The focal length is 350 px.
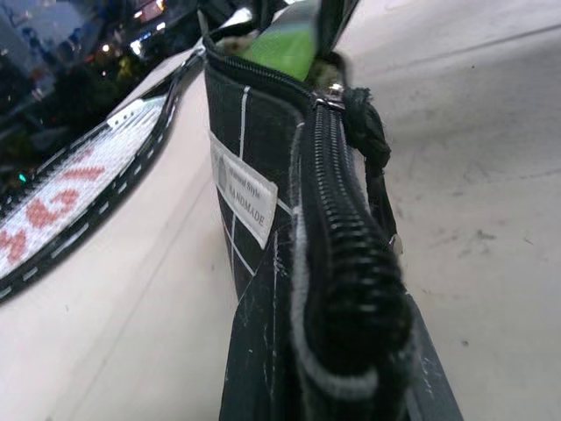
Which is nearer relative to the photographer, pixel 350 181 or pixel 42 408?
pixel 350 181

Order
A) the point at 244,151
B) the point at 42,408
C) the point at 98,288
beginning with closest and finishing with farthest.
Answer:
1. the point at 244,151
2. the point at 42,408
3. the point at 98,288

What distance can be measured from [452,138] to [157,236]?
22.0 centimetres

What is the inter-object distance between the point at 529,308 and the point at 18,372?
0.300 metres

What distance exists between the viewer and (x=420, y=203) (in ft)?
0.594

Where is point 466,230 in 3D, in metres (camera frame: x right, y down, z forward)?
(0.085, 0.009, 0.158)

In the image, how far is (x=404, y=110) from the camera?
0.243 meters

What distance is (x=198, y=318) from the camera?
19.3 cm

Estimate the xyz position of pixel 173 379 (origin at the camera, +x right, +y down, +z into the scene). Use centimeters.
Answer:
(-5.3, 8.4, 17.1)

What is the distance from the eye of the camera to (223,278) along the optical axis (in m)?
0.206

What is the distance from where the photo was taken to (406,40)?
1.042 ft

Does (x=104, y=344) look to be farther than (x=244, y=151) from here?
Yes

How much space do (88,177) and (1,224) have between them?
0.405 feet

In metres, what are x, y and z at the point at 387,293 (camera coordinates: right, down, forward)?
(0.019, 0.015, 0.061)

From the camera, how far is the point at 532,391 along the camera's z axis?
0.108m

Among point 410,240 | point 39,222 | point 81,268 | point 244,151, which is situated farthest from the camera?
point 39,222

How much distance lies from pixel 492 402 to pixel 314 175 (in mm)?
100

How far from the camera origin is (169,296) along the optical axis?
0.217 metres

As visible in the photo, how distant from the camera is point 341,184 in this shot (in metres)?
0.070

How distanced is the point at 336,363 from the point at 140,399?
0.153 m

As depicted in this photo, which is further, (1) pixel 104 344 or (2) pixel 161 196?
(2) pixel 161 196

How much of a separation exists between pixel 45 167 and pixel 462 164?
516mm

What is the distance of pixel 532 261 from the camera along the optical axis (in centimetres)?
13.5
